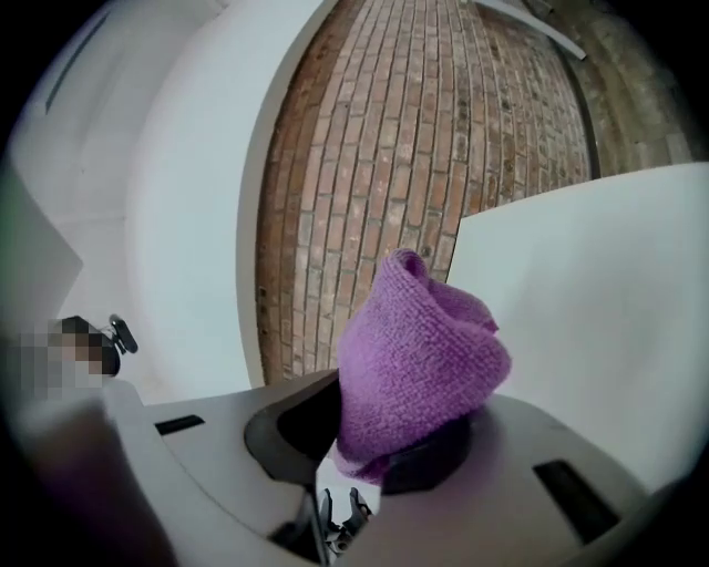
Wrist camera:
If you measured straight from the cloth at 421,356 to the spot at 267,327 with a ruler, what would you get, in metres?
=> It comes to 0.781 metres.
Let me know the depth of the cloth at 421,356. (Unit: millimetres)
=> The depth is 61 millimetres.
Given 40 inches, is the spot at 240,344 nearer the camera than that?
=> yes
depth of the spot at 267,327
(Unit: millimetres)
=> Its depth is about 689 millimetres.
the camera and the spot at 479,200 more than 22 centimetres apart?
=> yes
